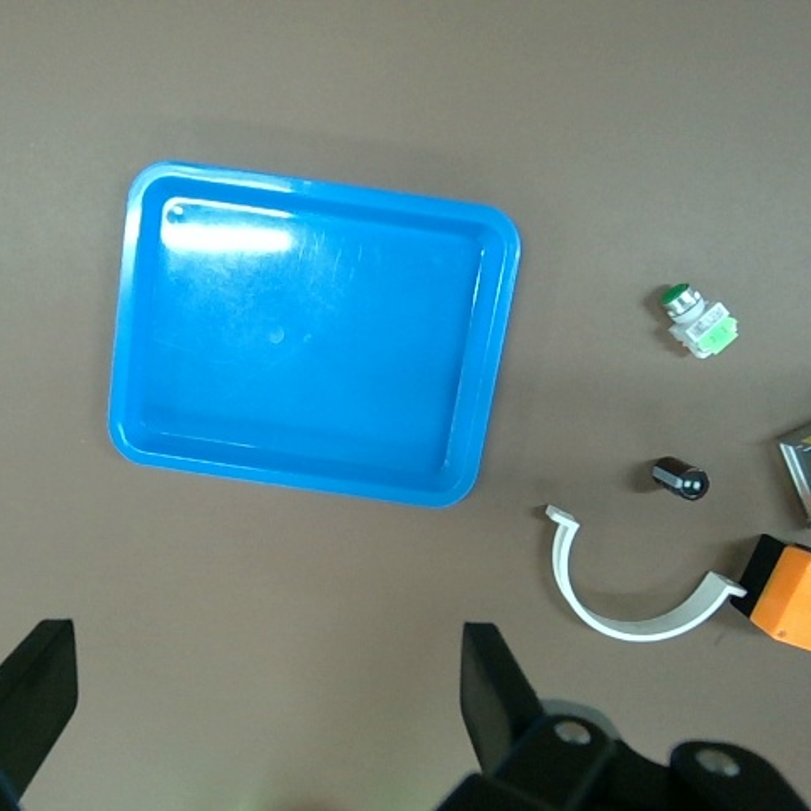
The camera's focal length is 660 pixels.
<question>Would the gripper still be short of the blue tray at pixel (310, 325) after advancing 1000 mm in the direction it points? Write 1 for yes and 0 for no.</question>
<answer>0</answer>
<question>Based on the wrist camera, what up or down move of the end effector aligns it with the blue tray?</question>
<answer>103 mm up</answer>
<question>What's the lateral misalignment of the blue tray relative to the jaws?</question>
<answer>10 mm to the right</answer>
